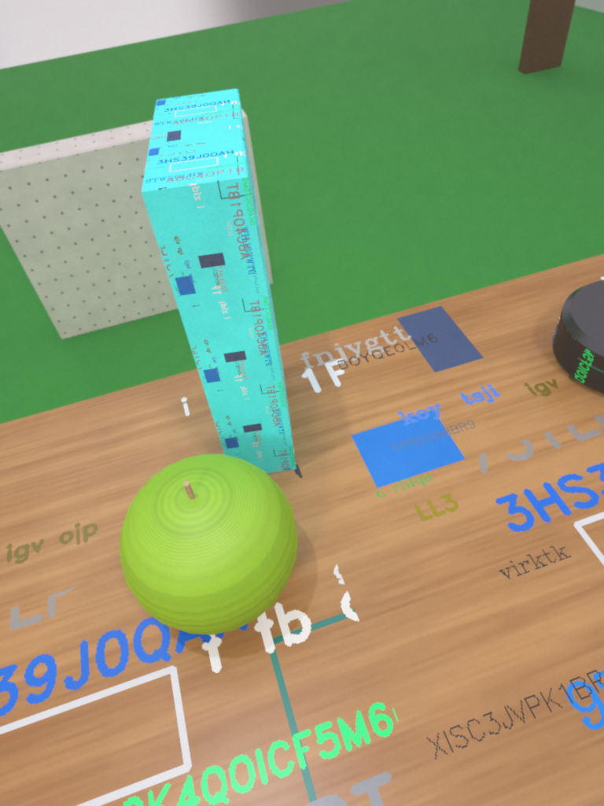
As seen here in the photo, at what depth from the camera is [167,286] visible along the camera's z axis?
1.70 metres

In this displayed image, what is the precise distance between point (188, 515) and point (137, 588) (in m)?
0.04

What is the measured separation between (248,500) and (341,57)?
3.62 m

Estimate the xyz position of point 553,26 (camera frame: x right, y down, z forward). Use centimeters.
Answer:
(119.8, -179.4, 267.9)

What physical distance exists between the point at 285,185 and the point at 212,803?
227.5 cm

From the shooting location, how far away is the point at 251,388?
11.01 inches

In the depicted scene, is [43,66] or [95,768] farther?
[43,66]

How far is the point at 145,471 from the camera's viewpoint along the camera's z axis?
1.127 ft

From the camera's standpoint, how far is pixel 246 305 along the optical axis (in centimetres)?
24.3

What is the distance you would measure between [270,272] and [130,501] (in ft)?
5.00

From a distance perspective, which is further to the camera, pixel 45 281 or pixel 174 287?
pixel 45 281

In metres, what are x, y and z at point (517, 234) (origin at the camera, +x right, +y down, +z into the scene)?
(0.720, -0.560, 1.875)

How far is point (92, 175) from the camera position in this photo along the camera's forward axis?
4.645ft

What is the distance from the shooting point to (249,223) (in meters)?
0.21

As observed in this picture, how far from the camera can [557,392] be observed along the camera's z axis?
356 mm

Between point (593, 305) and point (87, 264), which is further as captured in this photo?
point (87, 264)

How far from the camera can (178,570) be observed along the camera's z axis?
22.6 cm
